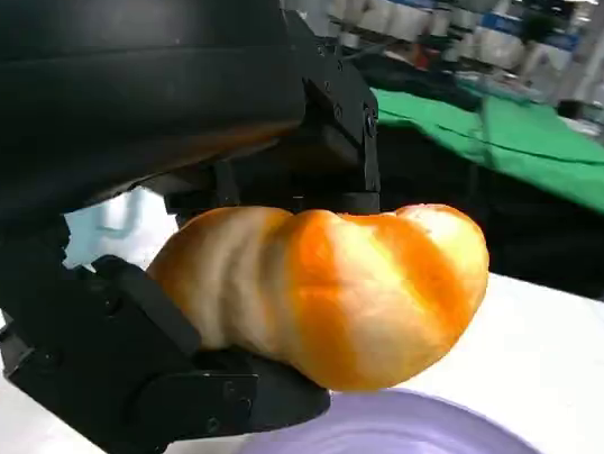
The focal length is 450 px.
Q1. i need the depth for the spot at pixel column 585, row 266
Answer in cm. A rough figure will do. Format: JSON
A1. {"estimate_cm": 67}

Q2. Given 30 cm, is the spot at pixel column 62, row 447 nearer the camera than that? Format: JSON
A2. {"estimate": true}

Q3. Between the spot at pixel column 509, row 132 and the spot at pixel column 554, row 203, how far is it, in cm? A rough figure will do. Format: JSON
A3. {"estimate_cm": 17}

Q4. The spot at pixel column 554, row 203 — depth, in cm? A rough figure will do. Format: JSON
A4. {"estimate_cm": 64}

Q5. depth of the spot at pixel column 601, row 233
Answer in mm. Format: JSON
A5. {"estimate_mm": 649}

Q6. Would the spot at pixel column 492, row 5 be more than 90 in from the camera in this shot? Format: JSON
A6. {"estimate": false}

